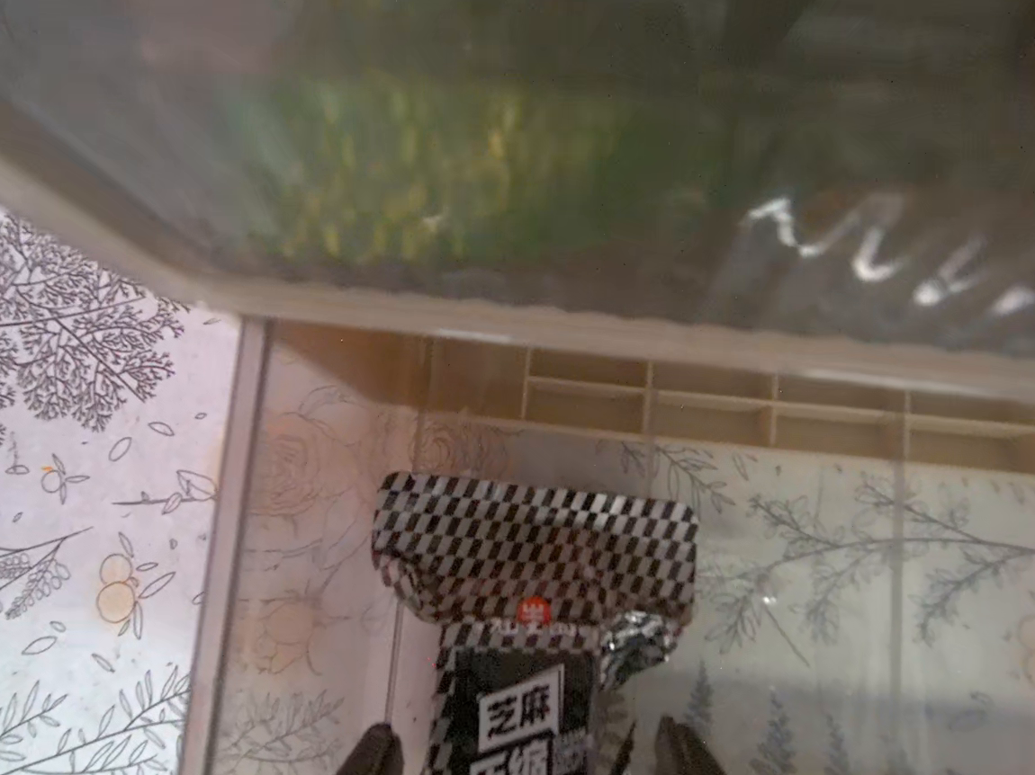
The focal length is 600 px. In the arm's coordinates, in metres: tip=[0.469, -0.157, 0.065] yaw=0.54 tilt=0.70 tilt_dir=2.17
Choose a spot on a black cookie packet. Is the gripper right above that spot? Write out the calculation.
Black cookie packet: at (515, 770)
Spot straight below the gripper: (540, 723)
Gap right in the image ≈ -0.004 m
Gap up in the image ≈ -0.007 m
Image right, in the arm's axes = (cos(yaw), sin(yaw)) = (cos(0.54), sin(0.54)) = (0.858, 0.514)
Image up, in the arm's axes = (-sin(yaw), cos(yaw)) = (-0.514, 0.858)
Move = gap right · image right + gap up · image up = -0.004 · (0.858, 0.514) + (-0.007) · (-0.514, 0.858) = (0.000, -0.008) m
New position = tip + move = (0.469, -0.157) + (0.000, -0.008) = (0.469, -0.165) m
Length of the move = √(0.000² + (-0.008)²) = 0.008 m
Lined up (within 0.02 m)? 0.008 < 0.02, so yes
